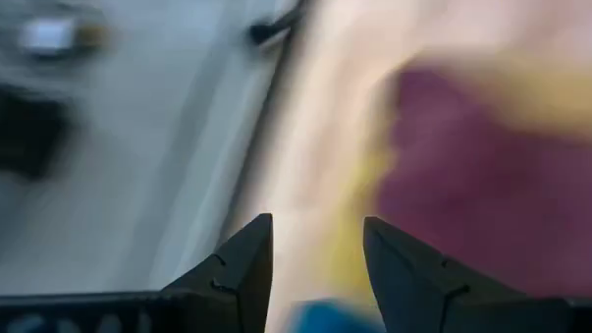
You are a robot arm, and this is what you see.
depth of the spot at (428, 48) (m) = 0.299
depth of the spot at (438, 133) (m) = 0.269
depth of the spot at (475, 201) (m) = 0.239
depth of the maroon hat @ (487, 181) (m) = 0.239
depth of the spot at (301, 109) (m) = 0.339
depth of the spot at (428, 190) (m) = 0.257
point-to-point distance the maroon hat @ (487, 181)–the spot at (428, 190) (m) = 0.042
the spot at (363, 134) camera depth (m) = 0.298
